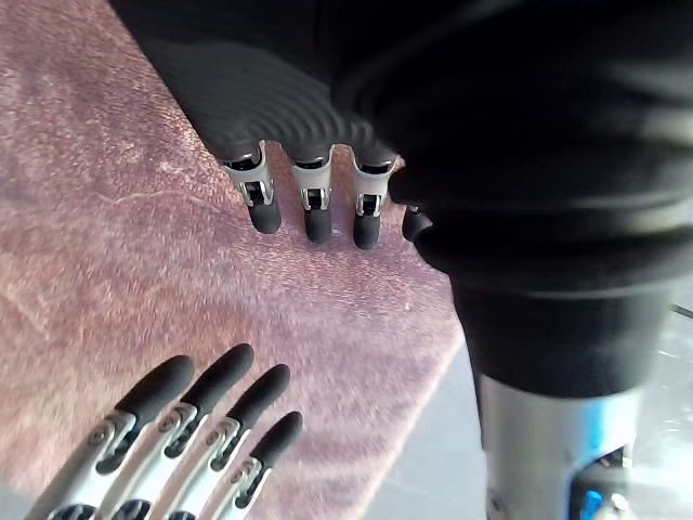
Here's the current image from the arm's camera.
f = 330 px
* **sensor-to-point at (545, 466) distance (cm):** 6
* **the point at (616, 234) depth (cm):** 5
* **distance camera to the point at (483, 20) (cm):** 4
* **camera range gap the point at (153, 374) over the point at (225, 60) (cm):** 8
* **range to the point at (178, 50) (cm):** 6
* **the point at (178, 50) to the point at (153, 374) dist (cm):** 13
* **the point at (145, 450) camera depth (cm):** 11
